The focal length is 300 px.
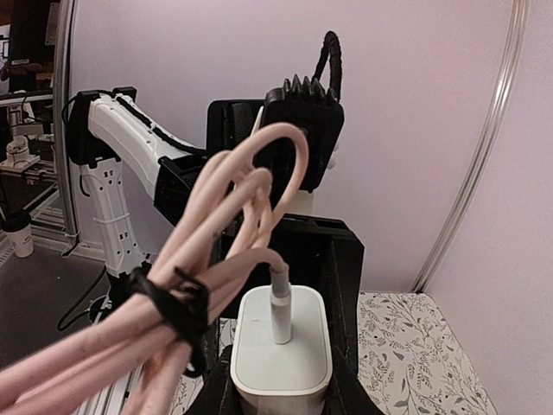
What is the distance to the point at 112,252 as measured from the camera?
42.9 cm

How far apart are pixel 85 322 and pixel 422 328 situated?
798mm

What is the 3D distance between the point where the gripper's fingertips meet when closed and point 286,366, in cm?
2.1

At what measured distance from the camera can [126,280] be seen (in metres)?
0.44

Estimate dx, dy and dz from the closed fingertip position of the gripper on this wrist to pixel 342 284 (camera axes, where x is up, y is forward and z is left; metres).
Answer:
(0.014, 0.044, -0.030)

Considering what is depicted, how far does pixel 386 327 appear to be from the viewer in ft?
2.16

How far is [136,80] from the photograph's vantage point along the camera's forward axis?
0.52 m

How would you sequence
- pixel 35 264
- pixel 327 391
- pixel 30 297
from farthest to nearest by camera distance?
pixel 35 264, pixel 30 297, pixel 327 391

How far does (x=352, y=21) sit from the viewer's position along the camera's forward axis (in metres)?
0.50

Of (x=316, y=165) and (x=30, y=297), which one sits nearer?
(x=316, y=165)

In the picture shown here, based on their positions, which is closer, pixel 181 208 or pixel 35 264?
pixel 181 208

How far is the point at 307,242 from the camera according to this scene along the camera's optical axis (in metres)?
0.16

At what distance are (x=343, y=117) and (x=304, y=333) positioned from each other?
89 mm

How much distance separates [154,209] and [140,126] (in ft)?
1.30

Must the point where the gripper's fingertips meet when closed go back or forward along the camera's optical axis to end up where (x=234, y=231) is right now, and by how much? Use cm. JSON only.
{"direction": "forward", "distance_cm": 5.5}

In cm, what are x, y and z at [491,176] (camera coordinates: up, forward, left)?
(7.4, 61.7, -54.7)

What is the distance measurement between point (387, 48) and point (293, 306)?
61.0 centimetres

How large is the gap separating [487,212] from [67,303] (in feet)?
3.34

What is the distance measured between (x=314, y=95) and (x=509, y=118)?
732 millimetres

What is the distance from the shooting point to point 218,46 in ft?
1.67

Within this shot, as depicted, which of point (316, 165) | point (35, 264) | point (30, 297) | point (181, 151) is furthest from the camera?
point (35, 264)

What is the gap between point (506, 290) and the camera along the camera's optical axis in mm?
515

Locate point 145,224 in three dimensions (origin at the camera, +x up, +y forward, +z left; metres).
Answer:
(-0.046, 0.685, 0.330)

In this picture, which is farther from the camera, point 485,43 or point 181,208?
point 485,43

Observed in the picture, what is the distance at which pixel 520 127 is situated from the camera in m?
0.52

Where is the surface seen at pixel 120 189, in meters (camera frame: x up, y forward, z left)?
(0.026, 0.429, 0.254)

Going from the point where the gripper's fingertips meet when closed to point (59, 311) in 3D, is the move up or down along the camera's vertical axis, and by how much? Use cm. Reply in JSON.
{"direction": "down", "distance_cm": 17.3}
